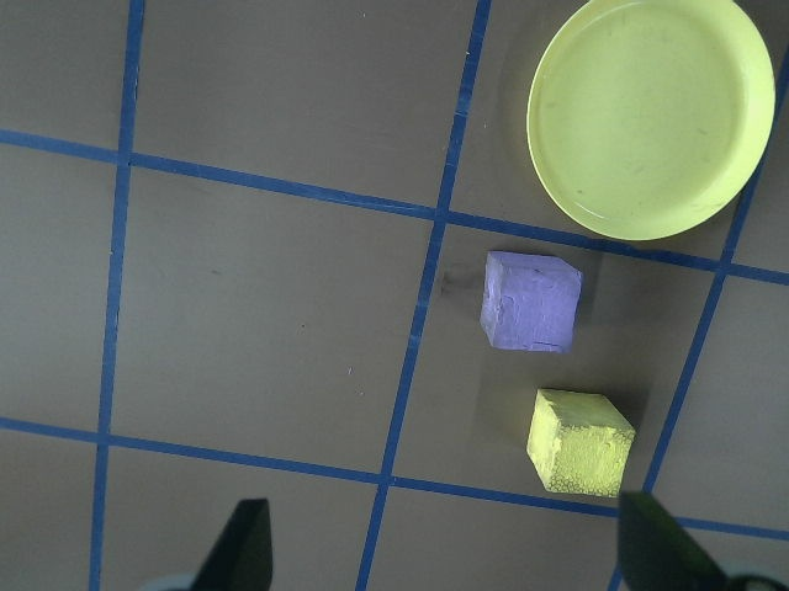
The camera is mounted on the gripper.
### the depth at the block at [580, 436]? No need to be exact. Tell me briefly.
The distance between the lens and the block at [580, 436] is 17 inches.

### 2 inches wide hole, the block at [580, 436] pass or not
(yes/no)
No

